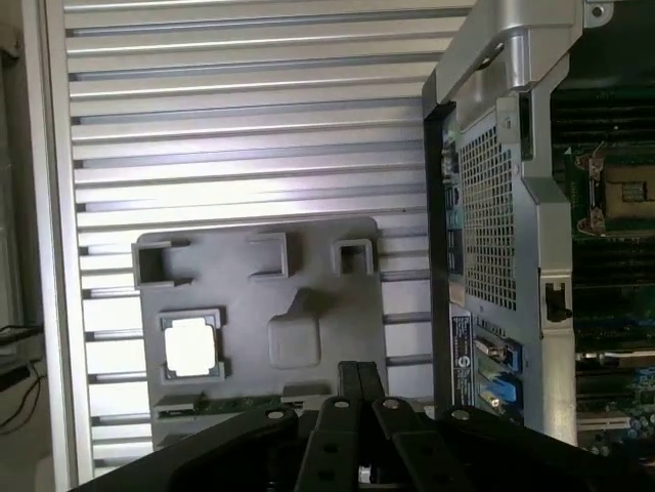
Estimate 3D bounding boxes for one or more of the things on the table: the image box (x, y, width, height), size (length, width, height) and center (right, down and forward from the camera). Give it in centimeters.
- gray plastic tray: [133, 218, 254, 226]; [21.4, 17.8, 14.6]; [-5.7, 7.2, 29.5] cm

